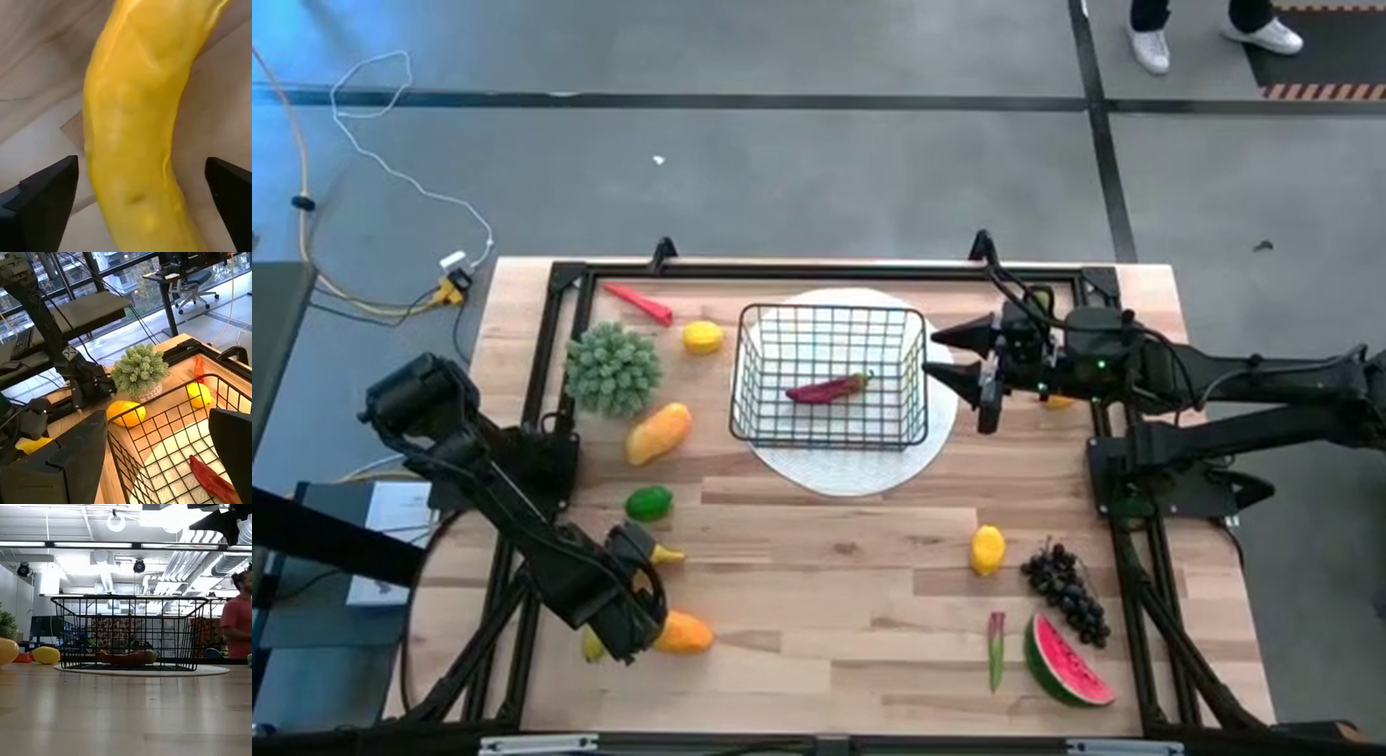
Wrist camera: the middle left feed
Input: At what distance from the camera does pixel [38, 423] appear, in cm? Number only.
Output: 50.4
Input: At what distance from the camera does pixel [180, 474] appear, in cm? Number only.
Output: 41.3
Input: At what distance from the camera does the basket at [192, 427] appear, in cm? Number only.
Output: 48.9
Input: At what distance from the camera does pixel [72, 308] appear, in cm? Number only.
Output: 136.5
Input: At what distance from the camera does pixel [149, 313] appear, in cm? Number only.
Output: 384.6
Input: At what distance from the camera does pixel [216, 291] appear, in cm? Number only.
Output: 386.6
